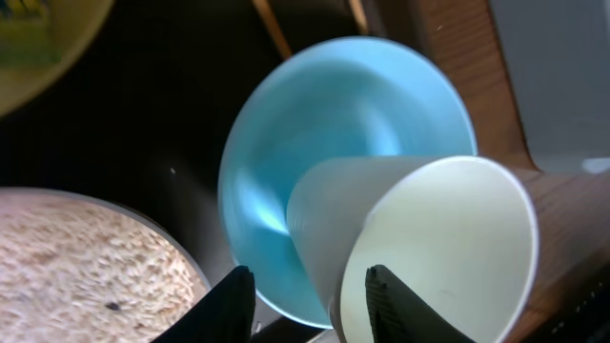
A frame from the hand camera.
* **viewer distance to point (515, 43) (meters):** 0.201
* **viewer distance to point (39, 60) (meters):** 0.115
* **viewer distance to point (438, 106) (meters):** 0.142
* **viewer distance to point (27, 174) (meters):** 0.124
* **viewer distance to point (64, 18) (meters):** 0.116
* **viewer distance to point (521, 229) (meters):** 0.103
